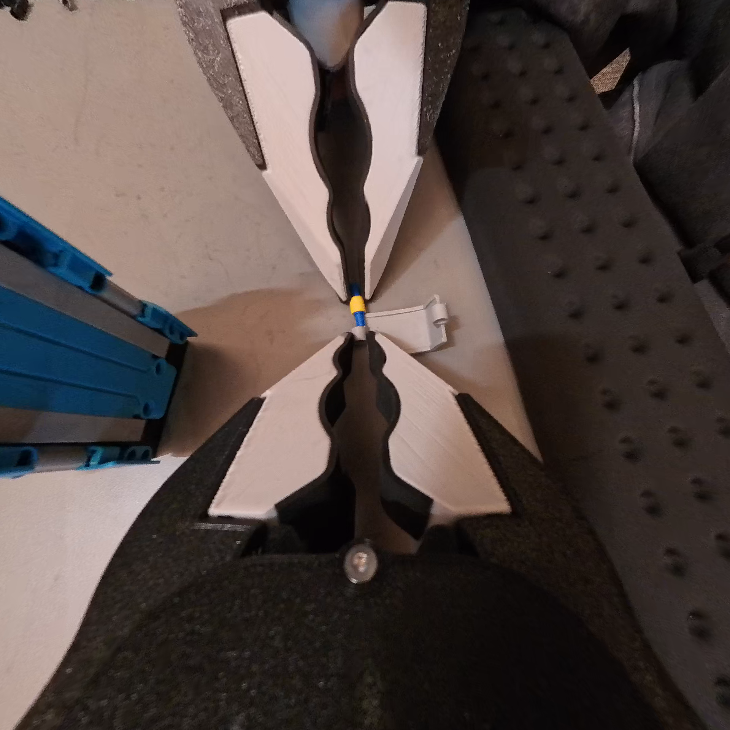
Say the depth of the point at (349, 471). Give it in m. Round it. approximately 0.14 m
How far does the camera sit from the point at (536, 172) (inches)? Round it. approximately 6 in
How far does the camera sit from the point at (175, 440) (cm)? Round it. approximately 14 cm
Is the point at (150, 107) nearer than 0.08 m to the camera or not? nope
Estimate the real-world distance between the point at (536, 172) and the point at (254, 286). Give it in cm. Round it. approximately 16 cm
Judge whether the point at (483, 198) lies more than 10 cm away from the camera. yep
